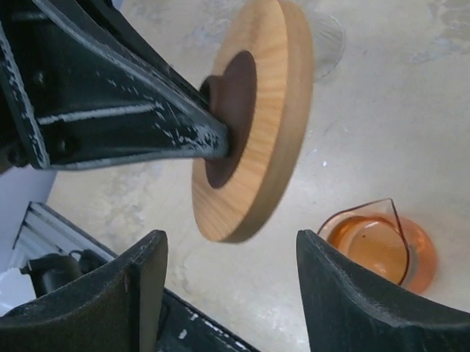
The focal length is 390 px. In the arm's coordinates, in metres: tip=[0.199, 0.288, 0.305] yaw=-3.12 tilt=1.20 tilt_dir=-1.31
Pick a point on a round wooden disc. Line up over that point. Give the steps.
Round wooden disc: pixel (268, 31)
Going straight down, the gripper lands at: (246, 240)
Gap right in the picture: about 0.019 m
Gap up in the picture: about 0.083 m
Picture right, in the arm's axes = (cos(yaw), sin(yaw)) = (cos(-3.12), sin(-3.12)) = (-1.000, -0.022)
Picture up, in the arm's axes = (-sin(yaw), cos(yaw)) = (0.022, -1.000)
Move = gap right * picture right + gap up * picture up = 0.019 * (-1.000, -0.022) + 0.083 * (0.022, -1.000) = (-0.017, -0.083) m
New position = tip + move = (0.199, 0.288) + (-0.017, -0.083) = (0.182, 0.205) m
Distance to move = sqrt((-0.017)^2 + (-0.083)^2) = 0.085 m
Lined up before the move (within 0.02 m)? 0.085 >= 0.02, so no
